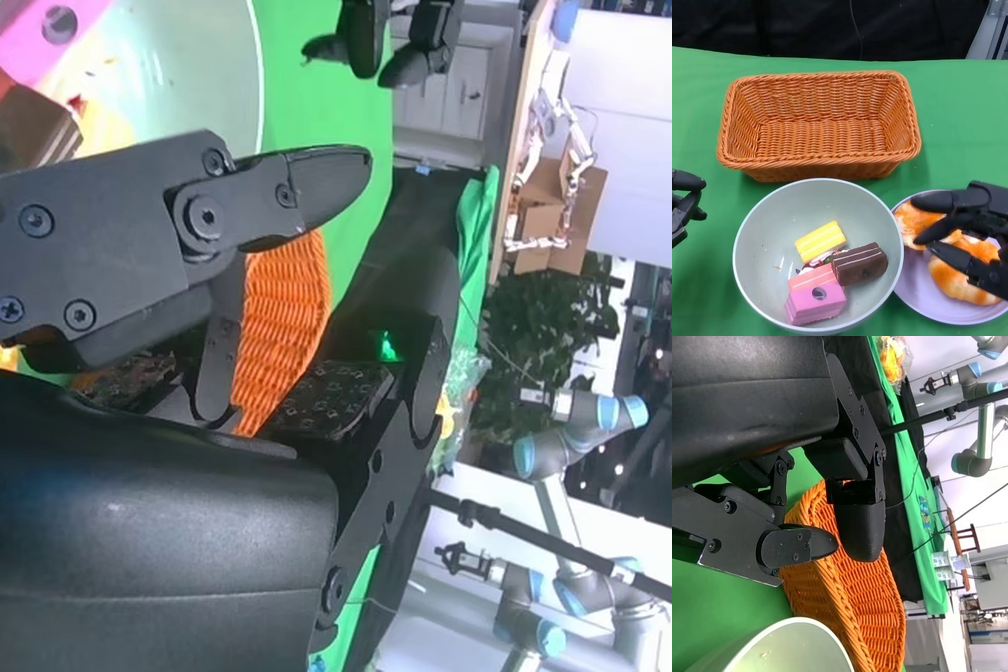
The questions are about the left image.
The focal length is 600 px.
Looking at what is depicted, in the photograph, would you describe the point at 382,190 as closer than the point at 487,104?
Yes

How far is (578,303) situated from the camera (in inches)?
184.42

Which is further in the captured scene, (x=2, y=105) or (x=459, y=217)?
(x=459, y=217)

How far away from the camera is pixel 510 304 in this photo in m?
4.798

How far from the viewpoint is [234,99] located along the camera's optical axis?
386 mm

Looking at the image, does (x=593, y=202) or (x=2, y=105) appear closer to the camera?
(x=2, y=105)

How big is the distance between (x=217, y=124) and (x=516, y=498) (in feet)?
6.350

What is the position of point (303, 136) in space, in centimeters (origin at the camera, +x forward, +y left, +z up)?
(63.7, 3.4, 21.0)

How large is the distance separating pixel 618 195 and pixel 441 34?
2.563 metres

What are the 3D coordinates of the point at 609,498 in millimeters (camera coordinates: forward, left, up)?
(5971, -2752, -1636)

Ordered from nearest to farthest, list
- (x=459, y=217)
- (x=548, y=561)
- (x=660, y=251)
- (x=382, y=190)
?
(x=382, y=190) < (x=459, y=217) < (x=548, y=561) < (x=660, y=251)

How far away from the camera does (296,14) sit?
1.850ft

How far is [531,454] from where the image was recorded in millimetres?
1677

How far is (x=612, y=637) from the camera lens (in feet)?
5.308

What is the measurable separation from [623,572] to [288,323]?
0.668m

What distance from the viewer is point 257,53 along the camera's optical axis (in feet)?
1.190

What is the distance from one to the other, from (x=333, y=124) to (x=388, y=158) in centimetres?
24.0

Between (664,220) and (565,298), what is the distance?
6.633 ft

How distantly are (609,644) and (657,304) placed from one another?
17.441 ft

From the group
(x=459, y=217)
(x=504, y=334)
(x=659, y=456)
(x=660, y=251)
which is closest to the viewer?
(x=459, y=217)

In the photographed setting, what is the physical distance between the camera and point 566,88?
2384 millimetres

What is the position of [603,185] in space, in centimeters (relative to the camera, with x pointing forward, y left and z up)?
(245.6, -110.0, 61.7)

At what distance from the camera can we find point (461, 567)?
152.1 cm
